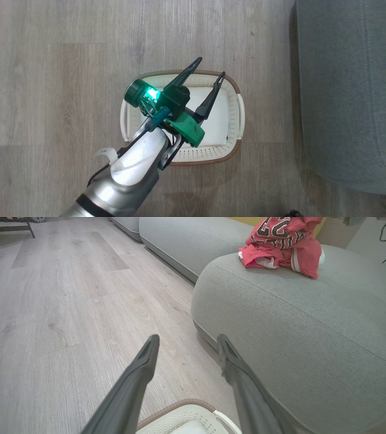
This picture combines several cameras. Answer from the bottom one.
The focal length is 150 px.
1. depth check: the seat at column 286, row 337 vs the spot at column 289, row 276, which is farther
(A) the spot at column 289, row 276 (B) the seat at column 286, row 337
A
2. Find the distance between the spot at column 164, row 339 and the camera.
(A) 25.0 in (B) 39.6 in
A
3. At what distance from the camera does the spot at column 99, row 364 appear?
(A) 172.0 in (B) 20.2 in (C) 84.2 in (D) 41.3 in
B
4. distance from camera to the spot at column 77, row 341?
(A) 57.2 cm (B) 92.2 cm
A
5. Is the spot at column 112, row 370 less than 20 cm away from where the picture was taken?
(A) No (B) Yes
A
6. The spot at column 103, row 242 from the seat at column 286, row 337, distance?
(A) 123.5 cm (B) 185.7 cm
B
